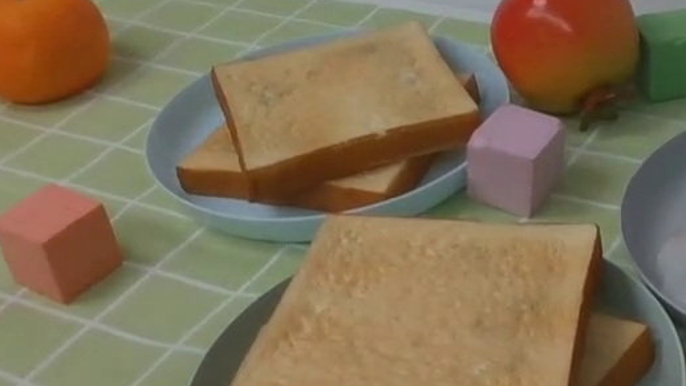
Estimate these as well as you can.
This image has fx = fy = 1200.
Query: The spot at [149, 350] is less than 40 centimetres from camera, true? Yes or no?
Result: No.
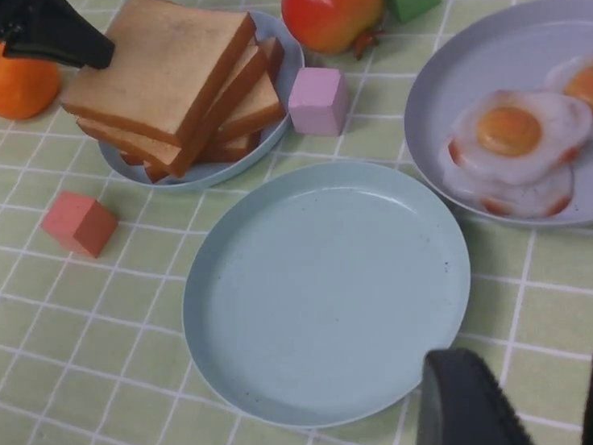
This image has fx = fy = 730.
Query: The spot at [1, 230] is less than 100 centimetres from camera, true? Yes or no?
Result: Yes.
